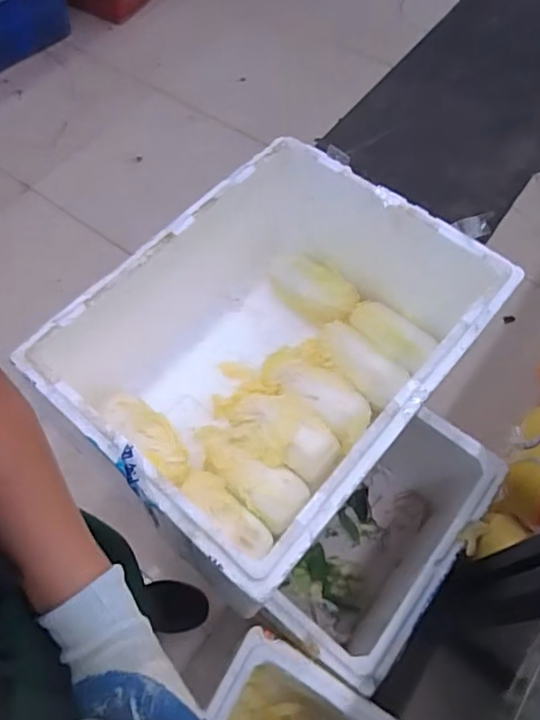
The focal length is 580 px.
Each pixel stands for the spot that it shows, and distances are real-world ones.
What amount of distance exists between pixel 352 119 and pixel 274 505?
144.5 cm

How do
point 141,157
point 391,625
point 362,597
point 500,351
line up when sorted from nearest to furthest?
point 391,625, point 362,597, point 500,351, point 141,157

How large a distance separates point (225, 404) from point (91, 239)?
2.650 ft

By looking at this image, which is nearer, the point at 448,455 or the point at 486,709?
the point at 486,709

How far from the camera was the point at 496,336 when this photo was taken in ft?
5.229

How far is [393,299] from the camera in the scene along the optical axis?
1.040m

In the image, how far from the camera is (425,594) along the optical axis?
95.1 centimetres

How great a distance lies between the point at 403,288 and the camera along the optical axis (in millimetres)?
1017

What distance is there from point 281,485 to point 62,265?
3.142 ft

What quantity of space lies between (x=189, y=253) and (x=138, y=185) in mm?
921

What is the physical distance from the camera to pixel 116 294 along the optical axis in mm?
812

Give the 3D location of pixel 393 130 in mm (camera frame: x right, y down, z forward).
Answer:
(386, -734, 1838)

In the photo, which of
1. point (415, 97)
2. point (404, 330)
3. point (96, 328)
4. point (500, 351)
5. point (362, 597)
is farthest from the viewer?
point (415, 97)

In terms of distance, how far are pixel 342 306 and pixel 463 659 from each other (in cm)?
65.2

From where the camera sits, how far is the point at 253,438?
91.6 cm

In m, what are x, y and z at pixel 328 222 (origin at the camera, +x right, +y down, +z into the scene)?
(0.098, -0.243, 1.008)

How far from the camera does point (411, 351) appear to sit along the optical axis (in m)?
1.026

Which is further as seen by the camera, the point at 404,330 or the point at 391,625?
the point at 404,330

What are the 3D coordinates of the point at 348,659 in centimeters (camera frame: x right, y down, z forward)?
(10.7, 43.1, 89.7)

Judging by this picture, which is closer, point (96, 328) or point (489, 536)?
point (96, 328)

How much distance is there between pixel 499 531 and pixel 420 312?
0.423 m

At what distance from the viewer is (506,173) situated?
181.3 cm

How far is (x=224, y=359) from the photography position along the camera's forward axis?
1.092 metres
